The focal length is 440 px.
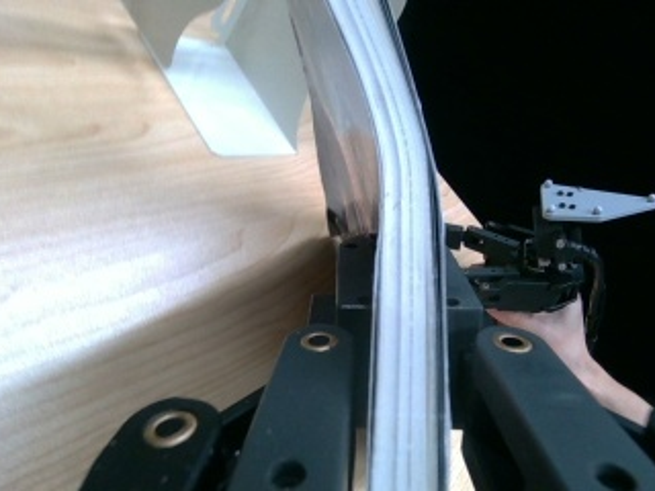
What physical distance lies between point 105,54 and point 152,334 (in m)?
0.216

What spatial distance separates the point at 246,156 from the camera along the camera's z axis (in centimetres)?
34.3

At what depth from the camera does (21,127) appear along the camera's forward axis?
24.5 centimetres

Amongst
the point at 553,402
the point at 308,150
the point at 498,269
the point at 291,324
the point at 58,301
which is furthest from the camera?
the point at 308,150

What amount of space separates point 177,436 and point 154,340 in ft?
0.582

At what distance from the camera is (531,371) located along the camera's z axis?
64mm

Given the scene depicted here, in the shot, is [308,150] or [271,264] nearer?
[271,264]

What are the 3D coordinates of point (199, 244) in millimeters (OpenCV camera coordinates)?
(-76, -1, 269)

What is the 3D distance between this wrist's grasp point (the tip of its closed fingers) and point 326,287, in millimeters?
201

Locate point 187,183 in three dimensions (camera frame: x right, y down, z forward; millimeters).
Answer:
(-91, -41, 292)

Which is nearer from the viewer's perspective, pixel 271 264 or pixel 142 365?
pixel 142 365

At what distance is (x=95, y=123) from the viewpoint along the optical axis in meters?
0.276

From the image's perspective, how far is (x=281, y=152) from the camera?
1.220 feet

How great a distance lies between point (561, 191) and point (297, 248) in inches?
7.97

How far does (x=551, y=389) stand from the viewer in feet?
0.197

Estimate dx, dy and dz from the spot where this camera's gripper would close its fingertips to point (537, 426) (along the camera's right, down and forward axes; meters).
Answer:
(0.011, 0.016, -0.058)

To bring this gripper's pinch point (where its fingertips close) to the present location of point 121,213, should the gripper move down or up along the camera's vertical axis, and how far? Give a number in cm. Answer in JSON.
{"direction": "up", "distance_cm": 2.4}

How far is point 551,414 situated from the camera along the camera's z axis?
56mm

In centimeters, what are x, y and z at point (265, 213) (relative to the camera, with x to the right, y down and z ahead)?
(-4.4, -2.3, 31.8)

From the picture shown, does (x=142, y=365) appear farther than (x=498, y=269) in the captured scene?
No

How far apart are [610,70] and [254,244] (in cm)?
76.2

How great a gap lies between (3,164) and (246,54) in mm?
234

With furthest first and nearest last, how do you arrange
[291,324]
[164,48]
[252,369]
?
[164,48]
[291,324]
[252,369]

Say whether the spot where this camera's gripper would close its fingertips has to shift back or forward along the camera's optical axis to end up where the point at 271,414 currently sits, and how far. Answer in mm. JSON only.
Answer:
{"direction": "back", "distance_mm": 55}

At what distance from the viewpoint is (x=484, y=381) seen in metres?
0.068

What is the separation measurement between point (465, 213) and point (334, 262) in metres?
0.249

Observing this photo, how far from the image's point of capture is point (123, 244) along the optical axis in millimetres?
240
